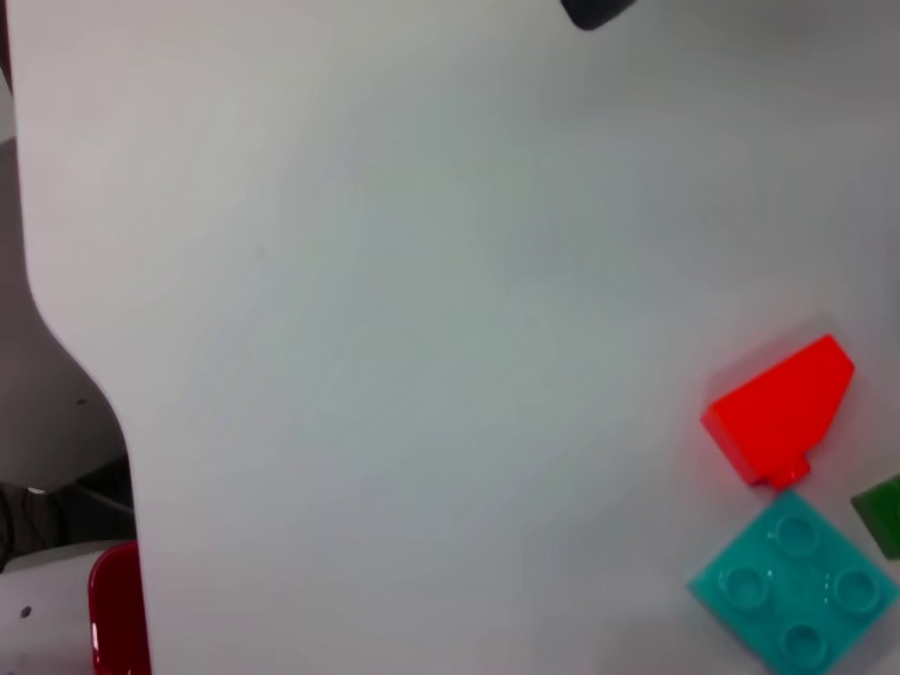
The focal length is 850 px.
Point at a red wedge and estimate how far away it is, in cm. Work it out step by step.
Position in the image: (778, 407)
Endpoints: (727, 458), (849, 385)
Apparent span = √((849 − 727)² + (458 − 385)²) = 142 px
Physical span ≈ 3.0 cm
Distance = focal length × physical span / apparent span = 850 × 3.0 / 142 = 18.0 cm
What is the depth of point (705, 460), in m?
0.20
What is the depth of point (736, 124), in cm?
21.7
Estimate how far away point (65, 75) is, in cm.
25.3
